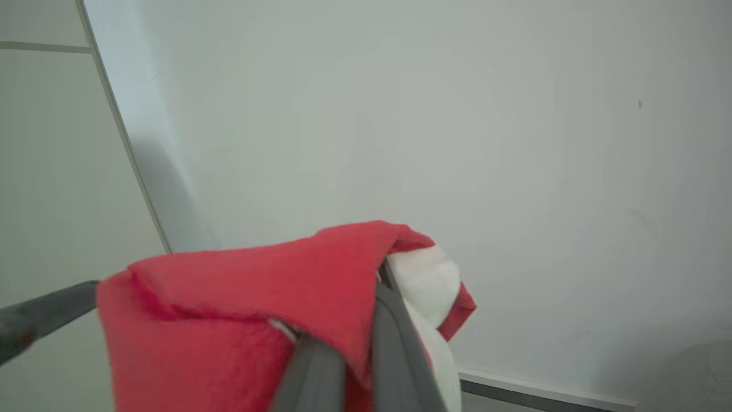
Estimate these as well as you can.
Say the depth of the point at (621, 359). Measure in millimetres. In this image, the depth of the point at (621, 359) is roughly 466mm.
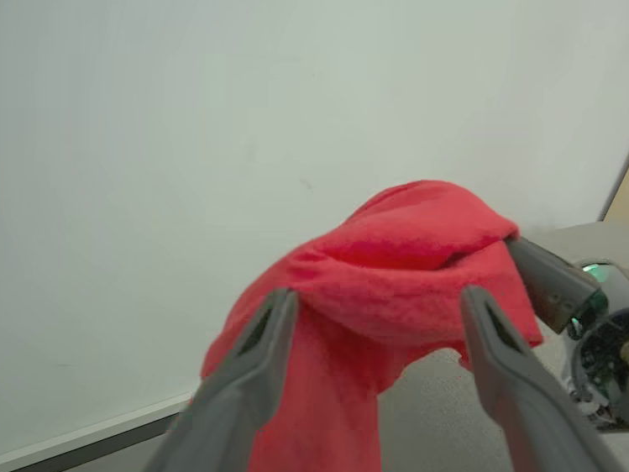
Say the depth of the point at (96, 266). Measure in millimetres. In this image, the depth of the point at (96, 266) is roughly 533mm.
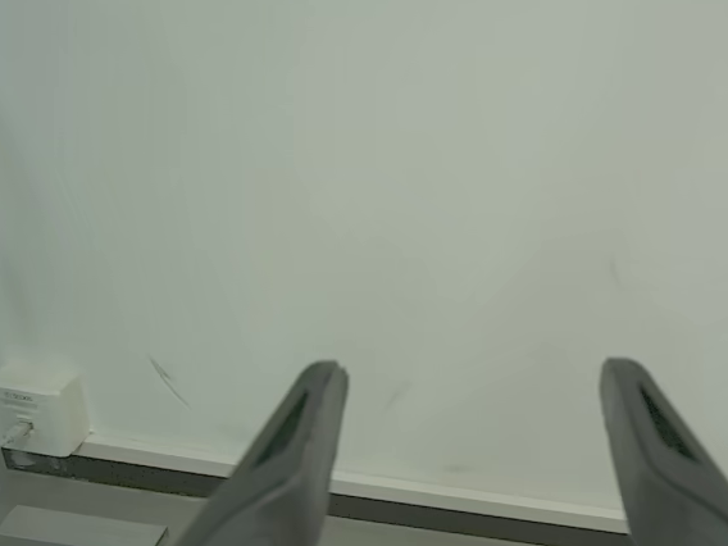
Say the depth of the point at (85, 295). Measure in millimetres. In this image, the depth of the point at (85, 295) is roughly 669mm.
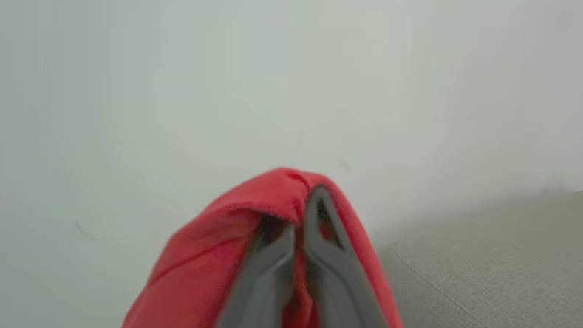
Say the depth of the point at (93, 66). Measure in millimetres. In this image, the depth of the point at (93, 66) is roughly 392mm.
